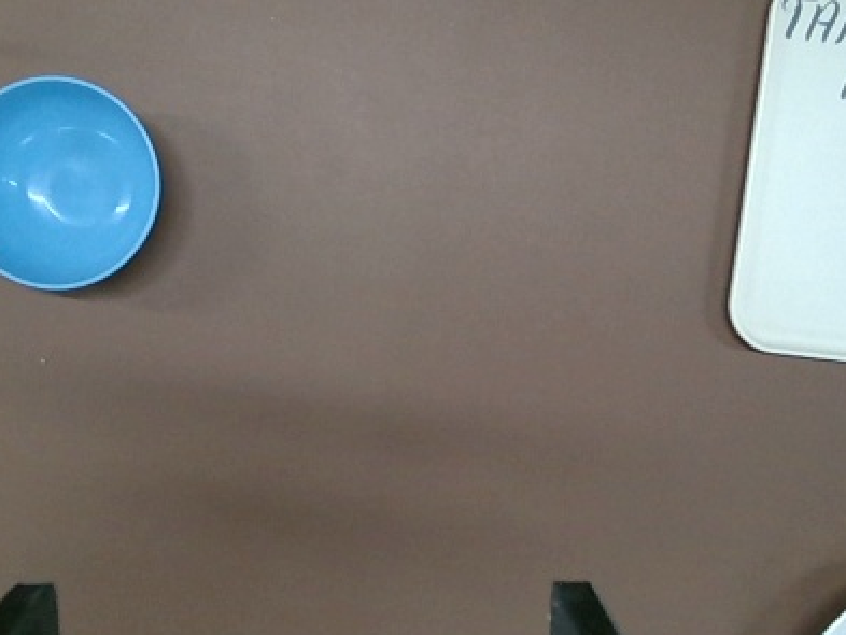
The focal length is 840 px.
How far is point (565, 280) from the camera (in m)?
0.578
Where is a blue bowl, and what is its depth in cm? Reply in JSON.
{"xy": [54, 177], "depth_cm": 55.8}
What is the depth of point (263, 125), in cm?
57.2
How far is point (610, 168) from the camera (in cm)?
57.5
